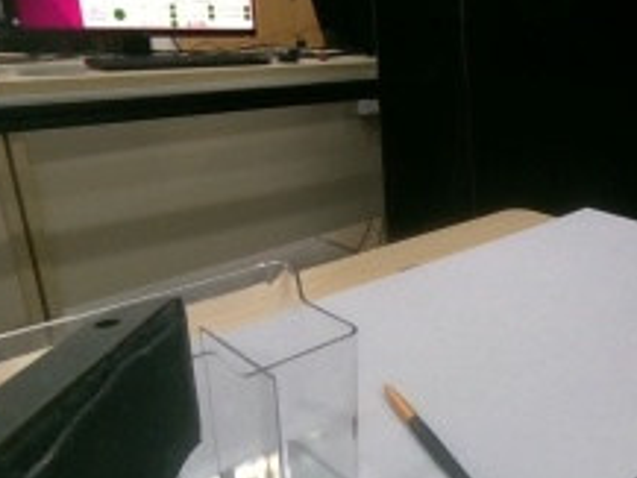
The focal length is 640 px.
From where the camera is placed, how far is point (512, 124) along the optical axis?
61.60 inches

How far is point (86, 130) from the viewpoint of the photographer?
1523 millimetres

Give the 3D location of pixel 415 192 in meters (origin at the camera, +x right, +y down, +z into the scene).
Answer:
(0.250, -0.119, 1.613)

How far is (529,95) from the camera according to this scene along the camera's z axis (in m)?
1.500

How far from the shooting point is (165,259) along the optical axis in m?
1.716

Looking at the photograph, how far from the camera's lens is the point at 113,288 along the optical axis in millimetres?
1651

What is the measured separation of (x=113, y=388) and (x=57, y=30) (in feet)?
6.024

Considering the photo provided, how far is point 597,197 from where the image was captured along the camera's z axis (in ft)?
4.542

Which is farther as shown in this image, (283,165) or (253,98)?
(283,165)

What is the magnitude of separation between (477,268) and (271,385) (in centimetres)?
34.6

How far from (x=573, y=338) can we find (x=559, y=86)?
1.156 m

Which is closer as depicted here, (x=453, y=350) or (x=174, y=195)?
(x=453, y=350)

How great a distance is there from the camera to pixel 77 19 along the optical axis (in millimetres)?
1735

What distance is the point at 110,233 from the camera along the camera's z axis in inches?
63.47

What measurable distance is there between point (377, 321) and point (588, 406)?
16.8cm

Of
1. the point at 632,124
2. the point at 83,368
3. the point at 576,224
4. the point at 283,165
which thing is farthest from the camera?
the point at 283,165

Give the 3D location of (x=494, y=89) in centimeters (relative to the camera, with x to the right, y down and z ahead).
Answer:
(44.3, -37.7, 156.6)
